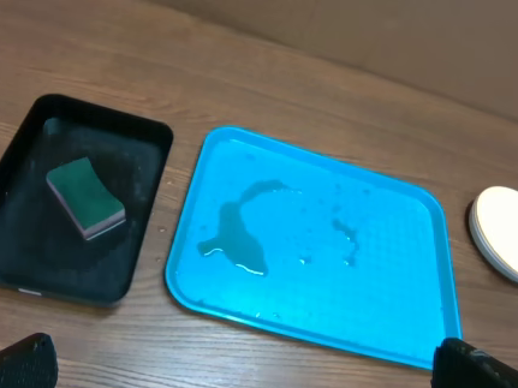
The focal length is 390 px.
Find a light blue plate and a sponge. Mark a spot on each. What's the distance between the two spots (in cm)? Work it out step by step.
Light blue plate: at (309, 256), depth ≈ 54.9 cm
Sponge: at (95, 209), depth ≈ 46.9 cm
Offset across the image ≈ 27.8 cm
Depth offset = 54.9 - 46.9 = 8.0 cm
Total distance = sqrt(offset across the image^2 + depth offset^2) = sqrt(27.8^2 + 8.0^2) = 28.9 cm
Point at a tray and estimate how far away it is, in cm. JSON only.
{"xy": [21, 250], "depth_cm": 44.7}
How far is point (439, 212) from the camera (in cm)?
64.7
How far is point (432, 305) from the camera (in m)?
0.564
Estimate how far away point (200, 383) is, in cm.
43.1
